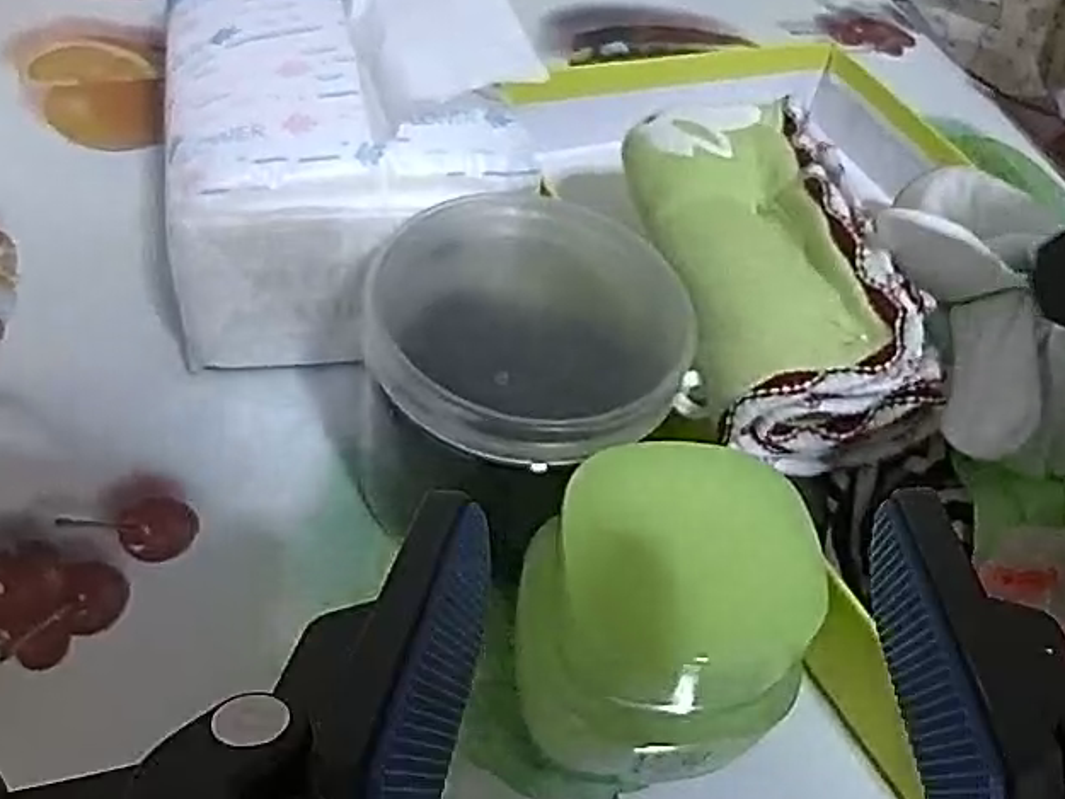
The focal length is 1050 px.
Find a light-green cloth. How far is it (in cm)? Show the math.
Position in the image: (719, 200)
Opposite edges: (676, 269), (820, 214)
Size in the image = sqrt((820 - 676)^2 + (269 - 214)^2) = 154 px
True size ≈ 3.7 cm
Depth = focal length * true size / size in the image = 1050 * 3.7 / 154 = 25.2 cm
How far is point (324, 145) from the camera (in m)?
0.226
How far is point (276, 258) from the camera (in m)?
0.228
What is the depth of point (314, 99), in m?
0.232
